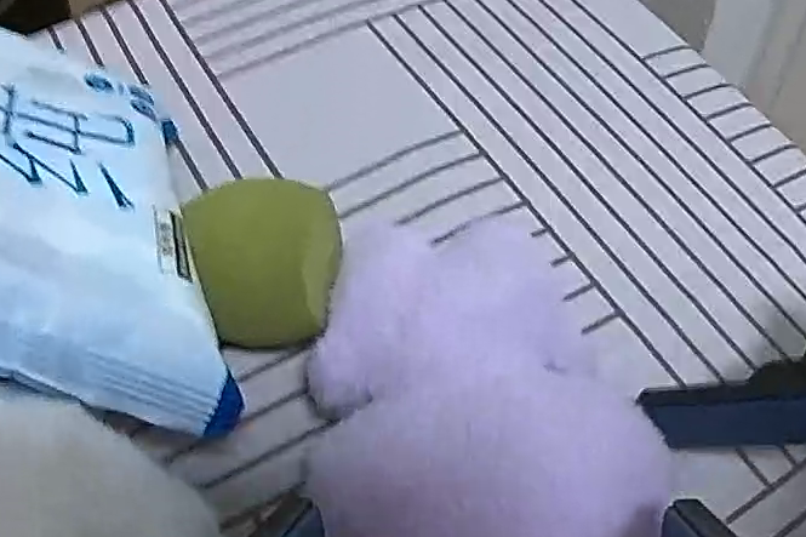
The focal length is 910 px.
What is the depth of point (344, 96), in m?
0.272
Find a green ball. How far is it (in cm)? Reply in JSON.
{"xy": [263, 263], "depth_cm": 19.8}
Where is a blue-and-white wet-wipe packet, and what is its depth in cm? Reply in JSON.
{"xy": [27, 251], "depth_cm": 14.9}
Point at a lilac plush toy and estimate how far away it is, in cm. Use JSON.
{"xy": [475, 457], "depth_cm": 16.1}
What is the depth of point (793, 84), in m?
0.967
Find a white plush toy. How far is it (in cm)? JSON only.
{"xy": [39, 481], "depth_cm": 12.7}
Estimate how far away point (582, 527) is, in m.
0.160
